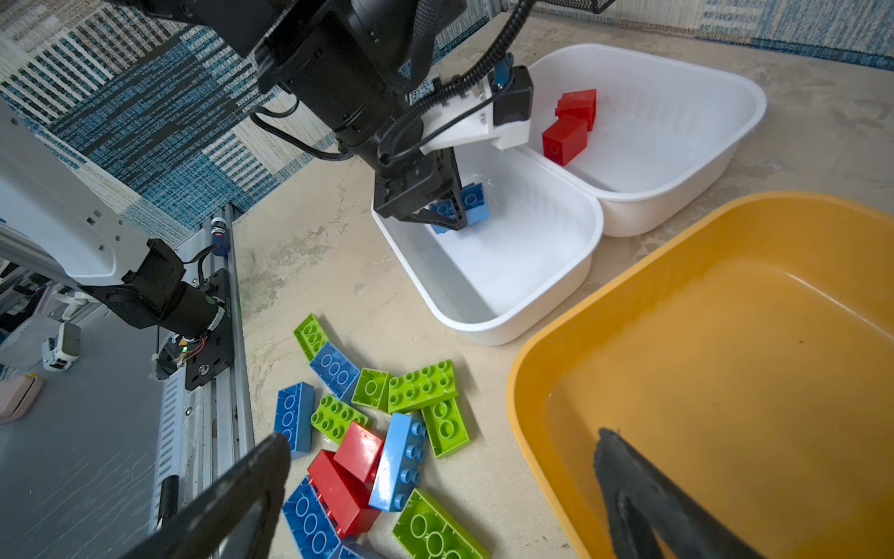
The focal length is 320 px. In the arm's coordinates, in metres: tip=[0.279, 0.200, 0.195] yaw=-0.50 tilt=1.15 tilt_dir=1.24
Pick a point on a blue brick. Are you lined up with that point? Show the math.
Blue brick: at (405, 441)
Spot straight below the gripper: (524, 498)
Error right in the image: about -0.084 m
Error up in the image: about 0.036 m
Image right, in the arm's axes = (cos(yaw), sin(yaw)) = (cos(-0.50), sin(-0.50)) = (0.878, -0.479)
Image up, in the arm's axes = (-sin(yaw), cos(yaw)) = (0.479, 0.878)
Move = error right * image right + error up * image up = -0.084 * (0.878, -0.479) + 0.036 * (0.479, 0.878) = (-0.057, 0.072) m
New position = tip + move = (0.279, 0.200) + (-0.057, 0.072) = (0.222, 0.272) m
Length of the move = sqrt((-0.057)^2 + 0.072^2) = 0.092 m
Lined up (within 0.02 m)? 0.092 >= 0.02, so no
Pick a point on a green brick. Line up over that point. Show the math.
Green brick: at (426, 387)
Spot straight below the gripper: (524, 498)
Error right in the image: about -0.068 m
Error up in the image: about 0.077 m
Image right, in the arm's axes = (cos(yaw), sin(yaw)) = (cos(-0.50), sin(-0.50)) = (0.878, -0.479)
Image up, in the arm's axes = (-sin(yaw), cos(yaw)) = (0.479, 0.878)
Move = error right * image right + error up * image up = -0.068 * (0.878, -0.479) + 0.077 * (0.479, 0.878) = (-0.023, 0.100) m
New position = tip + move = (0.279, 0.200) + (-0.023, 0.100) = (0.256, 0.300) m
Length of the move = sqrt((-0.023)^2 + 0.100^2) = 0.103 m
Lined up before the move (within 0.02 m)? 0.103 >= 0.02, so no
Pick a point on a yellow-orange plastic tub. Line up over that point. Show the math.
Yellow-orange plastic tub: at (728, 354)
Spot straight below the gripper: (524, 498)
Error right in the image: about 0.158 m
Error up in the image: about 0.075 m
Image right, in the arm's axes = (cos(yaw), sin(yaw)) = (cos(-0.50), sin(-0.50)) = (0.878, -0.479)
Image up, in the arm's axes = (-sin(yaw), cos(yaw)) = (0.479, 0.878)
Move = error right * image right + error up * image up = 0.158 * (0.878, -0.479) + 0.075 * (0.479, 0.878) = (0.175, -0.010) m
New position = tip + move = (0.279, 0.200) + (0.175, -0.010) = (0.454, 0.190) m
Length of the move = sqrt(0.175^2 + (-0.010)^2) = 0.175 m
Lined up before the move (within 0.02 m)? 0.175 >= 0.02, so no
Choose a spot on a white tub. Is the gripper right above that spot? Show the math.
White tub: at (678, 111)
Spot straight below the gripper: (524, 498)
Error right in the image: about 0.211 m
Error up in the image: about 0.300 m
Image right, in the arm's axes = (cos(yaw), sin(yaw)) = (cos(-0.50), sin(-0.50)) = (0.878, -0.479)
Image up, in the arm's axes = (-sin(yaw), cos(yaw)) = (0.479, 0.878)
Move = error right * image right + error up * image up = 0.211 * (0.878, -0.479) + 0.300 * (0.479, 0.878) = (0.329, 0.162) m
New position = tip + move = (0.279, 0.200) + (0.329, 0.162) = (0.608, 0.362) m
Length of the move = sqrt(0.329^2 + 0.162^2) = 0.367 m
Lined up (within 0.02 m)? 0.367 >= 0.02, so no
